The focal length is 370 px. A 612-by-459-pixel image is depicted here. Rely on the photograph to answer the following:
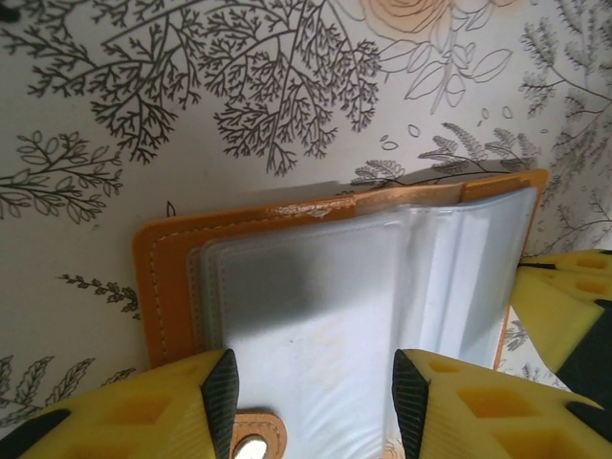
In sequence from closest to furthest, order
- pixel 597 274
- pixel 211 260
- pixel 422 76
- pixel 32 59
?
1. pixel 32 59
2. pixel 211 260
3. pixel 422 76
4. pixel 597 274

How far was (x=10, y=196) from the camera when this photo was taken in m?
0.068

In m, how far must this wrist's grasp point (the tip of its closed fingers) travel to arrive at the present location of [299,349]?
0.012

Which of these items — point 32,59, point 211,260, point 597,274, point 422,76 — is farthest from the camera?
point 597,274

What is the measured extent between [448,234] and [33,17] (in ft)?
0.387

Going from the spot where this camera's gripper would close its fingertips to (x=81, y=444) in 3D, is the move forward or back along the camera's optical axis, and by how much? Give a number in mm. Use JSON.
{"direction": "back", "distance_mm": 37}

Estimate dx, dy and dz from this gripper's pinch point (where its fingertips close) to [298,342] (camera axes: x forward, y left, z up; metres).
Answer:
(0.011, 0.005, 0.003)

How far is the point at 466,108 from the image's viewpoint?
0.124 m

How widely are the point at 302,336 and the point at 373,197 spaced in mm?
45

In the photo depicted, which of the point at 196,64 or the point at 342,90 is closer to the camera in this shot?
the point at 196,64

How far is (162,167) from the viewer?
0.080m

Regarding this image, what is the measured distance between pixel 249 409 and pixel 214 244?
49 millimetres

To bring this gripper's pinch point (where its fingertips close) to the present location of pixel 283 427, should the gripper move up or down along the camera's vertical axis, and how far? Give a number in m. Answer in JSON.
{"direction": "down", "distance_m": 0.024}

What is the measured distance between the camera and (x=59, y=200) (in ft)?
0.236

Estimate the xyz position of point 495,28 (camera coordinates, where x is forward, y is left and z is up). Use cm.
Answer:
(12.0, -6.1, 6.6)

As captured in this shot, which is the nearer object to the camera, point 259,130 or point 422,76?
point 259,130

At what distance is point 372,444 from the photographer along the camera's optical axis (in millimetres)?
140

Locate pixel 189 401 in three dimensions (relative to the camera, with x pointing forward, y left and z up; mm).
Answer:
(65, 21, -30)

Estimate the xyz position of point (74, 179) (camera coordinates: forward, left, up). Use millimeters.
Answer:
(72, 46, 10)

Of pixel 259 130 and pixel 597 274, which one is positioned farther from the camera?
pixel 597 274

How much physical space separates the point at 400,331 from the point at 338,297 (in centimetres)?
3.4

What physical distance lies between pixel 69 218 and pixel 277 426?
0.079m

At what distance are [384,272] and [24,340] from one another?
91mm

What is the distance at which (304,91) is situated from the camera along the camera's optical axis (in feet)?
0.301

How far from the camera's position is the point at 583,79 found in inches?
6.16

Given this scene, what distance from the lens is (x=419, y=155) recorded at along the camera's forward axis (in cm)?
11.9

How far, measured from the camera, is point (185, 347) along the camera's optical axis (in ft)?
0.301
